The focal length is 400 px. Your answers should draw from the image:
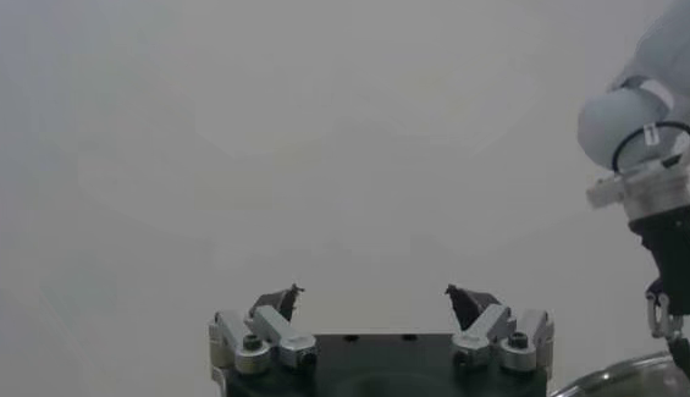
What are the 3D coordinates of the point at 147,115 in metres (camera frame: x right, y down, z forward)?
(-0.368, -0.154, 0.752)

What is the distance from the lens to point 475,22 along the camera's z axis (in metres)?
0.809

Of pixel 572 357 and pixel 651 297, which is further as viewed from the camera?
pixel 572 357

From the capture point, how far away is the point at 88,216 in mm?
718

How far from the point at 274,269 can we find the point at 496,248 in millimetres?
403

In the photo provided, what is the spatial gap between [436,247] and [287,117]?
0.368m

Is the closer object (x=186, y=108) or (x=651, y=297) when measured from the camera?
(x=651, y=297)

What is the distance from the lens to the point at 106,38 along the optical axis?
2.442 feet

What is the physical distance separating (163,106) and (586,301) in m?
0.847

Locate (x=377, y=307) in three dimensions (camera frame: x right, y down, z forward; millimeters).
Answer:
(57, 188, 695)

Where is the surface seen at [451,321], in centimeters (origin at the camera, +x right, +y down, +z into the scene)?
(18.3, 21.3, 68.7)

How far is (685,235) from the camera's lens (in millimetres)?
389

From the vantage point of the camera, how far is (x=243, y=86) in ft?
2.520

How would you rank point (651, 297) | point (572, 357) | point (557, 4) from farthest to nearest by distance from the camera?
point (557, 4) > point (572, 357) > point (651, 297)

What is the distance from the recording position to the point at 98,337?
686mm

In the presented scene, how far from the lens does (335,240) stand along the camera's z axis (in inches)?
28.49

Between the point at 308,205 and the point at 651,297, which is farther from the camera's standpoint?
the point at 308,205

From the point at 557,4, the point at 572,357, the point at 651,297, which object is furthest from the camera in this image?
the point at 557,4

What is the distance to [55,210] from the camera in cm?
71.4

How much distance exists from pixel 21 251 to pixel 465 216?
2.586 feet

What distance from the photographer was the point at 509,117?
789mm

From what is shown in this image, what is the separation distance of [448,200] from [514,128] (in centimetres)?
20.4

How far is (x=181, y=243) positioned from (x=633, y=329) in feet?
2.644
